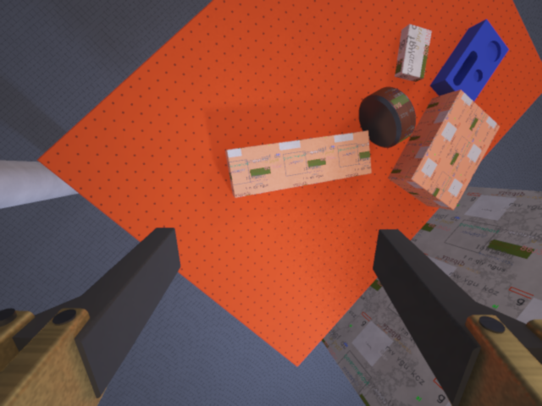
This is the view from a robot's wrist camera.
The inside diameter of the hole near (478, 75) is 2.0 cm.
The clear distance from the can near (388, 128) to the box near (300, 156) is 0.6 cm.
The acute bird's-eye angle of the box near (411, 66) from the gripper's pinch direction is 84 degrees.
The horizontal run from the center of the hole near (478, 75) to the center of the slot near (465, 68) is 3.0 cm.
